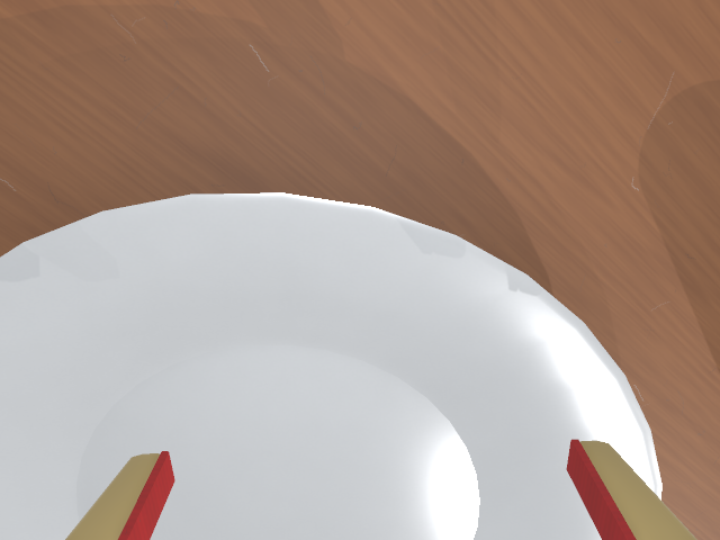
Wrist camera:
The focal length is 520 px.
How far apart, point to point, are the plate at 298,377 and the point at 564,195? [cm] Digits only.
9.7
Distance, the point at 513,79 to the point at 206,511? [cm] Digits only.
17.2
How far is the point at 306,501 away from the point at 205,406? [cm] Digits only.
5.1
Say the depth of the plate at 298,377. [cm] Digits only.
16.6
Depth estimate for the point at 306,501, please. [cm] Digits only.
18.4
What's the additional depth of the point at 543,453 compared with the point at 440,124? [cm] Digits only.
2.7
Report the depth value at the point at 513,79. [cm] Digits only.
13.9
